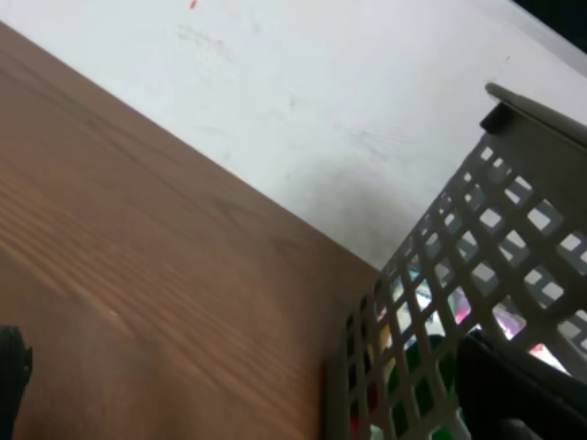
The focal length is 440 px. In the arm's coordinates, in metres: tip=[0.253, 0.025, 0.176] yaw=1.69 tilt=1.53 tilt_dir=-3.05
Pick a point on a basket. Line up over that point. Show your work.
Basket: pixel (528, 259)
Going straight down, the gripper lands: below the picture
Error right in the picture ≈ 0.156 m
Error up in the picture ≈ 0.112 m
Picture right, in the arm's axes = (cos(yaw), sin(yaw)) = (cos(1.69), sin(1.69)) = (-0.119, 0.993)
Picture up, in the arm's axes = (-sin(yaw), cos(yaw)) = (-0.993, -0.119)
Move = error right × picture right + error up × picture up = 0.156 × (-0.119, 0.993) + 0.112 × (-0.993, -0.119) = (-0.130, 0.142) m
New position = tip + move = (0.253, 0.025) + (-0.130, 0.142) = (0.123, 0.167) m
Length of the move = √((-0.130)² + 0.142²) = 0.193 m
Lined up before the move (within 0.02 m)? 0.193 ≥ 0.02, so no
